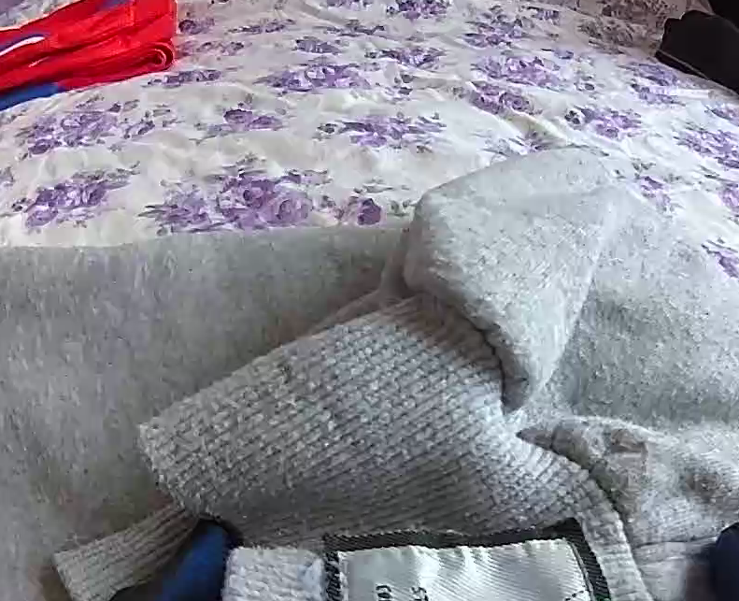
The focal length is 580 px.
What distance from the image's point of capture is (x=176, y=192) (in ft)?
0.804

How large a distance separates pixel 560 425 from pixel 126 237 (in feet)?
0.608

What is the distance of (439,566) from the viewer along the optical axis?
8.2 cm

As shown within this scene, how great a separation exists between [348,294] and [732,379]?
0.105 metres

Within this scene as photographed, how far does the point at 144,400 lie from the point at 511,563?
91 millimetres

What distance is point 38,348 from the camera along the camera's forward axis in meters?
0.133

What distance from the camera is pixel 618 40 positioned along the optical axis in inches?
22.71

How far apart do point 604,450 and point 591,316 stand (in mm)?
39

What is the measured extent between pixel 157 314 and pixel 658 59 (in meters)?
0.601

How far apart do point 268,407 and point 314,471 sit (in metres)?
0.013

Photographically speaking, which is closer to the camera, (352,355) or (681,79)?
(352,355)

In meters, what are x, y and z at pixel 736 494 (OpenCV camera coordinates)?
(0.078, 0.041, 0.099)

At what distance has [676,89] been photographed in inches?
17.12

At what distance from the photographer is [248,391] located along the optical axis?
0.097 m

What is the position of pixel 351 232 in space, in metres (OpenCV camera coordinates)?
(-0.006, -0.021, 0.174)

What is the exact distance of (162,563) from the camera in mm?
95

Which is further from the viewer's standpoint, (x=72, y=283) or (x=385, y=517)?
(x=72, y=283)

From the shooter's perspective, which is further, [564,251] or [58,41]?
[58,41]

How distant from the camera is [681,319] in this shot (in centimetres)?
13.2

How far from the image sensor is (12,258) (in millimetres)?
147

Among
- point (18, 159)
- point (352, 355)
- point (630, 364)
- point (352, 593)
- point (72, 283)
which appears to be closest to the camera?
point (352, 593)

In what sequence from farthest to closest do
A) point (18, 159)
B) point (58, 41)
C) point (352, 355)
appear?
point (58, 41)
point (18, 159)
point (352, 355)

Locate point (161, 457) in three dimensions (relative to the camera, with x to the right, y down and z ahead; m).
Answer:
(-0.036, 0.025, 0.091)
